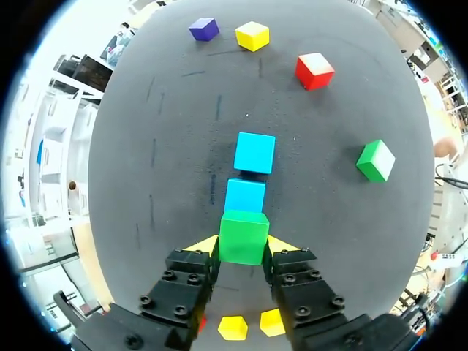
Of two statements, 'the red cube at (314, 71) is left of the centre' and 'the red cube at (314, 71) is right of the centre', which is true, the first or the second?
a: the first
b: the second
b

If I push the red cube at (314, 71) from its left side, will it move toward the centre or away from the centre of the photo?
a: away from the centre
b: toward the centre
a

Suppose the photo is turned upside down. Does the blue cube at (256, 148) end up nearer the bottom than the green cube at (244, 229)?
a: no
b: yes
b

